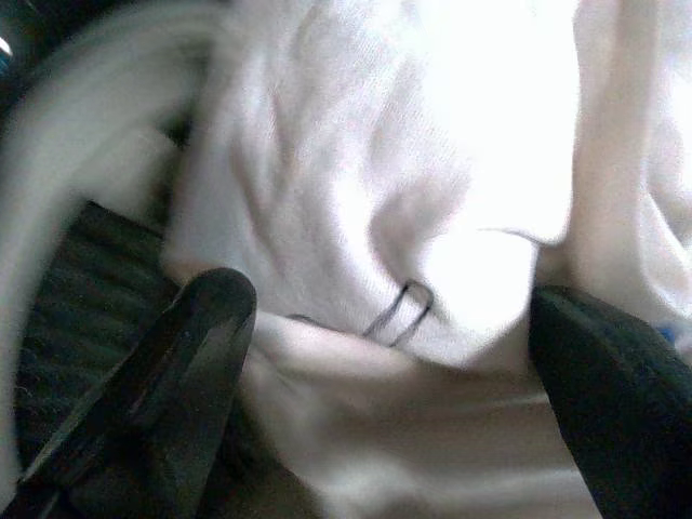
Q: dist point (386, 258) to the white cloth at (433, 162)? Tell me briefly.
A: Somewhere around 2.0 cm.
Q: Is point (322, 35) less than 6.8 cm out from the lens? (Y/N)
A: N
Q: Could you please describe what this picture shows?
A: Two dark gripper fingers reach towards pale, folded fabric with a thin dark loop on it, beside a curved whitish object and a dark ridged surface.
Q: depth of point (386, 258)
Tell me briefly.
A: Close to 8.6 cm.
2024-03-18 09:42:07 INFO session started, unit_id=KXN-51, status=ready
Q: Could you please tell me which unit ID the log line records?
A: The unit ID is KXN-51.
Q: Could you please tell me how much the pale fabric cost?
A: I'm sorry, but the price can't be told from the photo.
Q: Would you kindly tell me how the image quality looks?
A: The photo is rather blurry and grainy, with some overexposed bright areas.
